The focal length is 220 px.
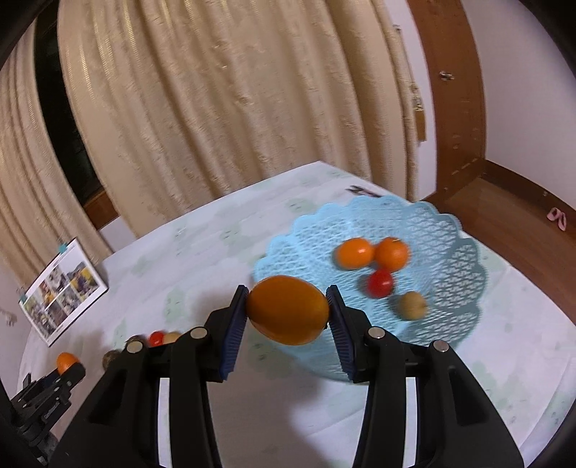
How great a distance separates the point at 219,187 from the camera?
0.629 m

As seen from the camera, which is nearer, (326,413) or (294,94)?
(326,413)

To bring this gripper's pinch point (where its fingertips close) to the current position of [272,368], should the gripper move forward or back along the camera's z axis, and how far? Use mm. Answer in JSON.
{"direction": "forward", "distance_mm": 48}

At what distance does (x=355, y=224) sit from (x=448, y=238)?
0.376 ft

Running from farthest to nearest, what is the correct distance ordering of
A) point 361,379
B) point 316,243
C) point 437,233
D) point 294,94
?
1. point 294,94
2. point 316,243
3. point 437,233
4. point 361,379

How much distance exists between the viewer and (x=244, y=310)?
10.6 cm

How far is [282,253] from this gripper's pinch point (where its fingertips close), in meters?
0.109

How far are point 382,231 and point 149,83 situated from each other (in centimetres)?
74.0

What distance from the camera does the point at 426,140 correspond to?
39.66 inches

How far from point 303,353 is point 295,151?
741 mm

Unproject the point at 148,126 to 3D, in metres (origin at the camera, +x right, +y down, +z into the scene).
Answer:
(-0.366, -0.292, 0.453)

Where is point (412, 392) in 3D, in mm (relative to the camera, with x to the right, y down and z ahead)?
(99, 123, 120)

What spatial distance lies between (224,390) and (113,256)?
0.461 m

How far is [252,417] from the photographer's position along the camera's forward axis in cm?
14.0

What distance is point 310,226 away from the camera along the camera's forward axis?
257 millimetres

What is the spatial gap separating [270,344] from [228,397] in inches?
2.72

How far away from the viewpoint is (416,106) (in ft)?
2.780

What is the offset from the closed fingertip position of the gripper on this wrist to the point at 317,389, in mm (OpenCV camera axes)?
(25, 90, 21)

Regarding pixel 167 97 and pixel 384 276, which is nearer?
pixel 384 276

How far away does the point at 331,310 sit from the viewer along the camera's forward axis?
0.103m

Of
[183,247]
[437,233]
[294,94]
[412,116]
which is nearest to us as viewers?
[437,233]

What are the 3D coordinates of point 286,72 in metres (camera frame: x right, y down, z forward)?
(0.004, -0.540, 0.587)

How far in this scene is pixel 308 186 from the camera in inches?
17.45

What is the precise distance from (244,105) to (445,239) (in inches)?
23.01

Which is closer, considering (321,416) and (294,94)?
(321,416)

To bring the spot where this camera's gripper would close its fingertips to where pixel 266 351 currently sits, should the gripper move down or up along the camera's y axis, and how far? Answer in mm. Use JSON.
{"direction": "down", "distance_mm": 75}

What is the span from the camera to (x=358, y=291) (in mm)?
213
